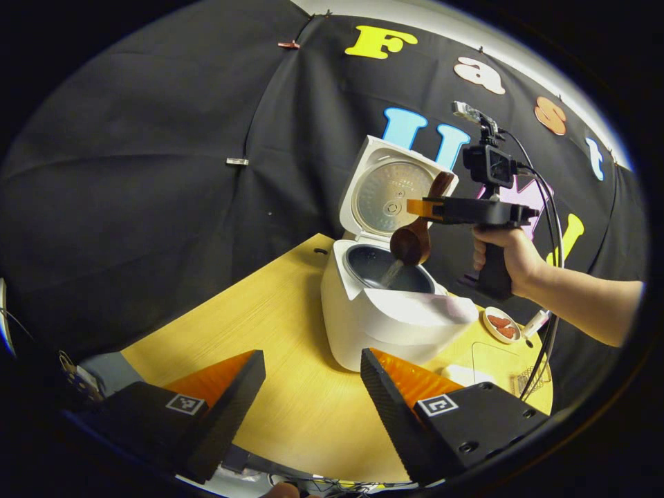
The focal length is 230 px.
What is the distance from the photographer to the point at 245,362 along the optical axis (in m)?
0.12

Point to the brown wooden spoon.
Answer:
(410,242)

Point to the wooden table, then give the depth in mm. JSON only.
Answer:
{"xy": [281, 333], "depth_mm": 390}

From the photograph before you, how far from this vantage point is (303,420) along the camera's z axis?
0.23m

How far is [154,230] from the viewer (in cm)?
56.7

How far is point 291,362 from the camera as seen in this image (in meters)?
0.33

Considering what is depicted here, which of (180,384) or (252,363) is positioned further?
(252,363)

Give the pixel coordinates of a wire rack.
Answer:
(523, 381)

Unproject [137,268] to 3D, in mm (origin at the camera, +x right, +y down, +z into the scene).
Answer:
(-667, 71, 542)

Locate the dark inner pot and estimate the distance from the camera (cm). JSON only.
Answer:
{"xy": [375, 262], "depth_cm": 53.1}

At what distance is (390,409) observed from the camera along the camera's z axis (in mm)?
78

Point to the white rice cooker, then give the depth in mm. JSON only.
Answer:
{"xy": [391, 321], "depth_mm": 252}

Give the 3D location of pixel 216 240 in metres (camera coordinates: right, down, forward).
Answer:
(-0.509, -0.046, 0.881)

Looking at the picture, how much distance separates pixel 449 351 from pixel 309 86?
1.13 m

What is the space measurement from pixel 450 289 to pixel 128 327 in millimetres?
1350

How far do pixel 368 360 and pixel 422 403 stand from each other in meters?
0.06

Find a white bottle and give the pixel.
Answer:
(533, 321)

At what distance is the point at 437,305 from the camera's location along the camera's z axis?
11.63 inches

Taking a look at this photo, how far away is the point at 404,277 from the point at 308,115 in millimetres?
764

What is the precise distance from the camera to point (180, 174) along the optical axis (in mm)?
570

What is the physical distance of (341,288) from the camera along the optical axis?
360mm

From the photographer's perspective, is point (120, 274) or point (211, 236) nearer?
point (120, 274)
